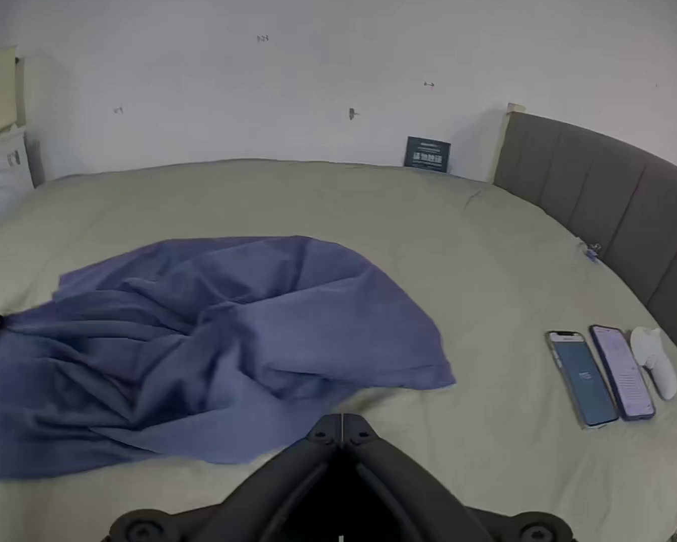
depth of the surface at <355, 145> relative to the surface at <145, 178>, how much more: 23.1 cm
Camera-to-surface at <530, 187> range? 73.1 cm
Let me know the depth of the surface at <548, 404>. 22.3 cm
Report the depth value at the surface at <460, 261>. 42.8 cm
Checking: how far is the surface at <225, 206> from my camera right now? 55.3 cm
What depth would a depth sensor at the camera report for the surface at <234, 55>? 79.6 cm
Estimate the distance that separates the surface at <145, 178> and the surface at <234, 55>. 52.8 cm
